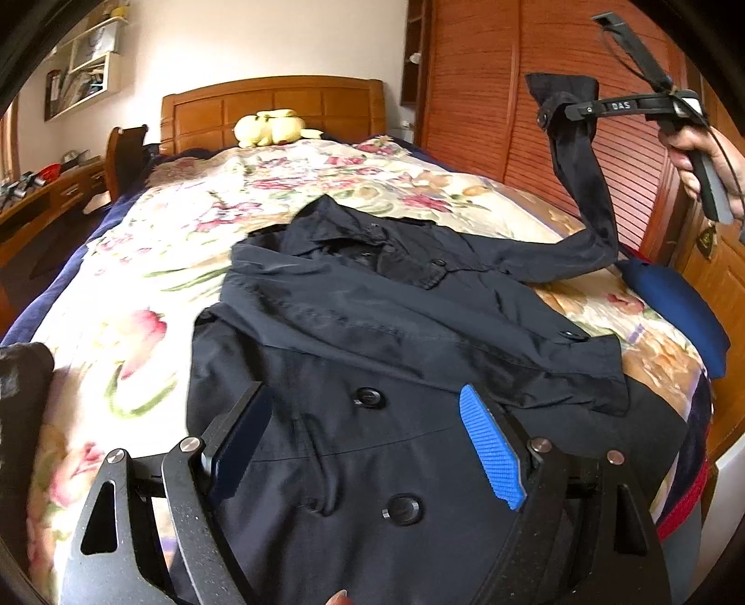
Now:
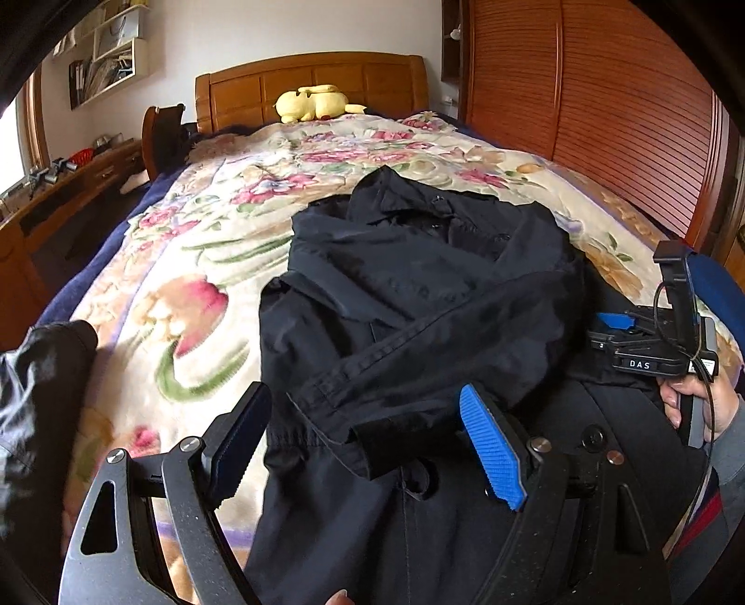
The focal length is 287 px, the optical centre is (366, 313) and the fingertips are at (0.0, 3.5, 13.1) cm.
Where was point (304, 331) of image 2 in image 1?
[225, 358]
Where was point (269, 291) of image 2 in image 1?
[200, 321]
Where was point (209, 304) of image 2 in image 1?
[150, 331]
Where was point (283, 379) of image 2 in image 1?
[204, 402]
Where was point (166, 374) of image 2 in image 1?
[112, 395]
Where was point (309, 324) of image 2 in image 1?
[230, 351]
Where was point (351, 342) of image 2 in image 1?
[266, 368]
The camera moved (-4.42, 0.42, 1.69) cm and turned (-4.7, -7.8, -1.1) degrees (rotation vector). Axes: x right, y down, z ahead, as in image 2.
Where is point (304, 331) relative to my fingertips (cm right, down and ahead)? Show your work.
Match in image 1: (225, 358)
Lens distortion: too large to triangulate
Depth by eye: about 24.3 cm
Right of the camera = (x - centre x) * depth / focal length = (304 - 366) * 24.3 / 287 = -5.2 cm
Down from the camera = (y - centre y) * depth / focal length = (331 - 313) * 24.3 / 287 = 1.5 cm
From the fingertips = (right, down, depth) - fingertips = (-5.2, 1.5, 24.3) - (0.0, 3.5, 13.1) = (-5.2, -2.0, 11.2) cm
Would the fingertips close on that exact spot? no
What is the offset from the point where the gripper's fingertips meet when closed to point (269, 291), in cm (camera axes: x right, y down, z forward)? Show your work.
Match in image 1: (200, 321)
Lens distortion: too large to triangulate
Depth by eye: about 29.2 cm
Right of the camera: about -10.2 cm
Down from the camera: about -2.3 cm
From the fingertips = (right, down, depth) - fingertips = (-10.2, -2.3, 29.2) - (0.0, 3.5, 13.1) = (-10.2, -5.8, 16.1) cm
Would the fingertips close on that exact spot? no
